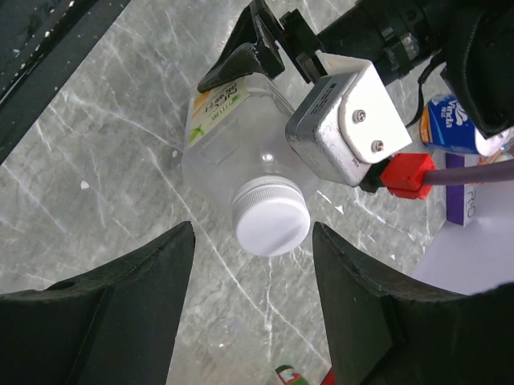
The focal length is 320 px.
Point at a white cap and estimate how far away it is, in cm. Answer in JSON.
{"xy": [270, 212], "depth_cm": 15.0}
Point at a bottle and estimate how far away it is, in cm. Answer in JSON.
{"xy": [239, 160], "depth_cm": 17.6}
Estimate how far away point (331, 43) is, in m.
0.20
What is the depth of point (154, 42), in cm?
35.1
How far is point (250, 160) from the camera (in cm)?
17.3
